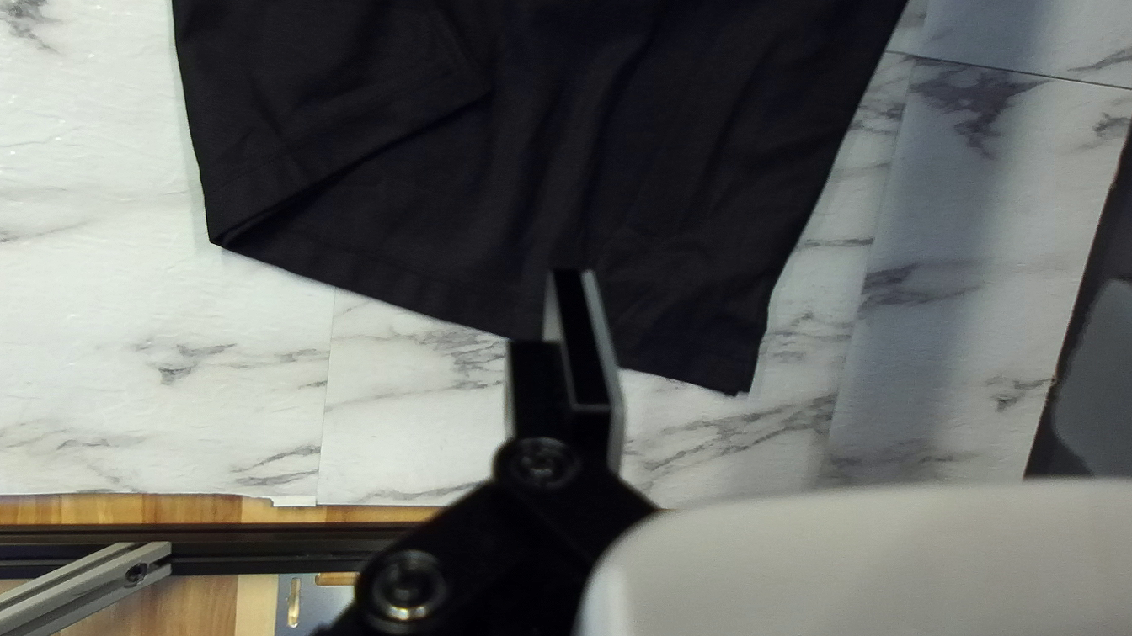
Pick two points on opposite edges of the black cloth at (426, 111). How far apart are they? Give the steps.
Physical size ≈ 34.8 cm
Edges: (188, 111), (852, 111)
Size in pixels = 852 - 188 = 664 px
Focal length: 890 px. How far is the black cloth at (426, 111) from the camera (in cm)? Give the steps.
Distance from the camera = focal length · physical size / size in pixels = 890 · 34.8 / 664 = 46.6 cm
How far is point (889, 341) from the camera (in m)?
0.535
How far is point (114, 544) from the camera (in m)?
0.455
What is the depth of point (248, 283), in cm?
44.4
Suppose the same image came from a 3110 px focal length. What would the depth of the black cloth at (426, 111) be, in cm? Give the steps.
Distance from the camera = focal length · physical size / size in pixels = 3110 · 34.8 / 664 = 163.0 cm
